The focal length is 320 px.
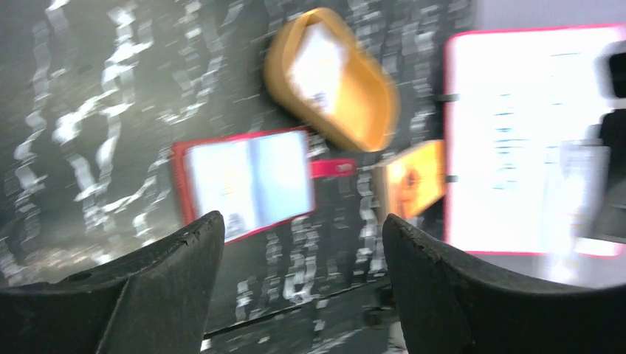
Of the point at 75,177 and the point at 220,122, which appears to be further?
the point at 220,122

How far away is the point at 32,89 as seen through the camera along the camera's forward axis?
0.21m

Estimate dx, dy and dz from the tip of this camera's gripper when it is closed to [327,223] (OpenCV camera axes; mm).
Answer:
(29, 40, 271)

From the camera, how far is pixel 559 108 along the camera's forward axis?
57.9 centimetres

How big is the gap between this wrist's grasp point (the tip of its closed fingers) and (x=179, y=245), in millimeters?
63

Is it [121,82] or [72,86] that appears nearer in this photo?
[72,86]

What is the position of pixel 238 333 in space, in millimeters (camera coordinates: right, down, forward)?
(-73, 163, 337)

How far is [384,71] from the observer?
49.3 cm

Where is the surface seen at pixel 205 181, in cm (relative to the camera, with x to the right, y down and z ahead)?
(-9.2, 0.2, 29.0)

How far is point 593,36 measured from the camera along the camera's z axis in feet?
1.86

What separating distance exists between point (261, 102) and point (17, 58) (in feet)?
0.64

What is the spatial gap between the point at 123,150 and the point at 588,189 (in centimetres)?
33.7

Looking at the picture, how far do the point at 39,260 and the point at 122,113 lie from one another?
12.0 centimetres

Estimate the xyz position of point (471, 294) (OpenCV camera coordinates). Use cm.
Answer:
(3.6, 2.5, 6.9)

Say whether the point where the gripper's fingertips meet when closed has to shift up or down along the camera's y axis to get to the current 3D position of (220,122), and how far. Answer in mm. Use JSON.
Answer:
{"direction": "up", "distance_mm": 73}

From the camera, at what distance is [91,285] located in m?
0.06

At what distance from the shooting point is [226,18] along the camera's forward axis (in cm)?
30.7

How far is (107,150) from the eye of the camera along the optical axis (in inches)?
9.63

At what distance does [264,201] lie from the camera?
33.9 centimetres

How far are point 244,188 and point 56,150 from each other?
0.503 ft

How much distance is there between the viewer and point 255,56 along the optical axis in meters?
0.33

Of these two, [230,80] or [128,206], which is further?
[230,80]

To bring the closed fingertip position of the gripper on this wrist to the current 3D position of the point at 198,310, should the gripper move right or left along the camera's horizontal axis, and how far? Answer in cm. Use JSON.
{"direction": "left", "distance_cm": 3.6}

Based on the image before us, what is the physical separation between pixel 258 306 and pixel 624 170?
1.096 feet

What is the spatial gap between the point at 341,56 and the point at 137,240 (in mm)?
289

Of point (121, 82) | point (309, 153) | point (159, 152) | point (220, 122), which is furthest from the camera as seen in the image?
point (309, 153)

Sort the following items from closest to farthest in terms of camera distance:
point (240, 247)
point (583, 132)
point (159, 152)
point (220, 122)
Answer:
point (159, 152) → point (220, 122) → point (240, 247) → point (583, 132)
